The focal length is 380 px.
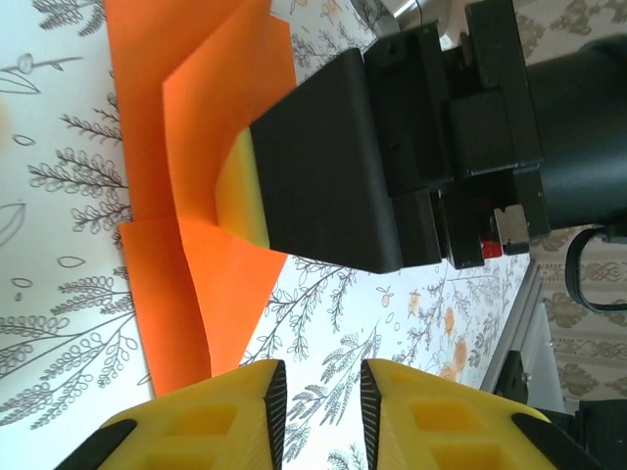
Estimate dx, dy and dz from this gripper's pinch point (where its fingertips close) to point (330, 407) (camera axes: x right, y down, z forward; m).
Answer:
(0.005, 0.056, 0.107)

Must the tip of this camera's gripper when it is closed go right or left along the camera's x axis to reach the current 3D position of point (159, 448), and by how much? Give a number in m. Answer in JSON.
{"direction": "left", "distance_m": 0.026}

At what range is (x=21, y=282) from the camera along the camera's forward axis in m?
0.10

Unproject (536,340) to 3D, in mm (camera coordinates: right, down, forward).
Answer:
(317, 151, 546)

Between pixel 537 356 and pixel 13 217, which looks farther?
pixel 537 356

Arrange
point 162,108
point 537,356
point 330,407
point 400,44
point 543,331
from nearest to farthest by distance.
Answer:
point 400,44
point 162,108
point 330,407
point 537,356
point 543,331

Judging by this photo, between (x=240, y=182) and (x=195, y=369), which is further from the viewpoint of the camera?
(x=195, y=369)

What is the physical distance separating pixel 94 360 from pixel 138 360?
0.046ft

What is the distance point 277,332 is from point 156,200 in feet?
0.26

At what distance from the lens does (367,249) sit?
3.81 inches

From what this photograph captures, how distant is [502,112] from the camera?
0.09 m

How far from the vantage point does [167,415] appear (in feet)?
0.21

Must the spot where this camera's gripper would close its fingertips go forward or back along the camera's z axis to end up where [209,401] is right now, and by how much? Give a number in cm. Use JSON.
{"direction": "back", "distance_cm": 2.3}

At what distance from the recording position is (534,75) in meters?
0.10

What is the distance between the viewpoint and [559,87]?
10.3 cm

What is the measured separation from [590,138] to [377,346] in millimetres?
171

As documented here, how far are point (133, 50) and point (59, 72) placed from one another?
2.8 cm

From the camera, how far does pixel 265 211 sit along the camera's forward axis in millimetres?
107

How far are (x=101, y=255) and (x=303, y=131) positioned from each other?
76 mm

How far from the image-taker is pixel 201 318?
14.3cm

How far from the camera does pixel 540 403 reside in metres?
0.55

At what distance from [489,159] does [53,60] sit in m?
0.13

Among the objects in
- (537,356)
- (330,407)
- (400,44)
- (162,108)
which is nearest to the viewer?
(400,44)

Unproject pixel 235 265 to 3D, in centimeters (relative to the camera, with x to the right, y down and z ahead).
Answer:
(-3.3, 1.2, 15.5)

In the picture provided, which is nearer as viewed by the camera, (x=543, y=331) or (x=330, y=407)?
(x=330, y=407)

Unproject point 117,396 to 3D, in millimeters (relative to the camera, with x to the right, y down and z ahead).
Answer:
(-64, 52, 122)

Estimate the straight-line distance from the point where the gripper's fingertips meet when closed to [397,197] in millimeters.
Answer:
49
